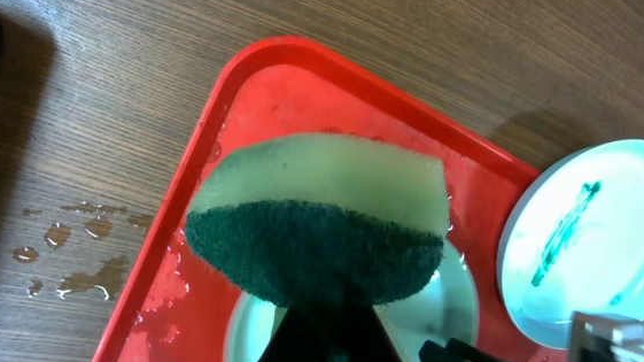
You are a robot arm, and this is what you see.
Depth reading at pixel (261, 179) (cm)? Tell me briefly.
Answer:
8.0 cm, roughly.
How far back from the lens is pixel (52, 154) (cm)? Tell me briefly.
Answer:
Roughly 21.5 cm.
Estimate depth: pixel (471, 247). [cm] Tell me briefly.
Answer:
Maybe 29.4 cm.
